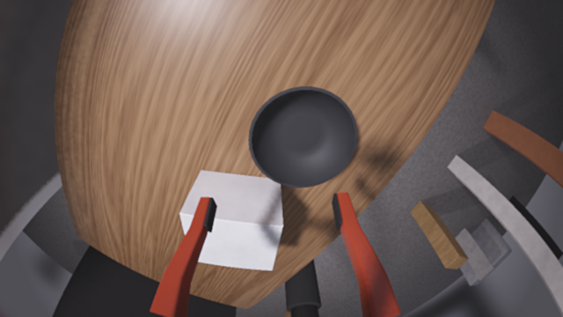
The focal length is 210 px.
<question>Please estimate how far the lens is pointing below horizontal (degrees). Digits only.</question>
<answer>61</answer>
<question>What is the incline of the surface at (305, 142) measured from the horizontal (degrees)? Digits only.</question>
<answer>0</answer>
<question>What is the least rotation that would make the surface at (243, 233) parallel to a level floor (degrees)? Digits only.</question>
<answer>0</answer>
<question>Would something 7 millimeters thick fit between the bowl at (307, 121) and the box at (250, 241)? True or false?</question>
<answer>true</answer>
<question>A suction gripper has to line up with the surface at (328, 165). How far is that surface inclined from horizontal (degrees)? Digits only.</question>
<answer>57</answer>
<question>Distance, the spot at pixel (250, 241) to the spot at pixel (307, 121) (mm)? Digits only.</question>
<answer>133</answer>
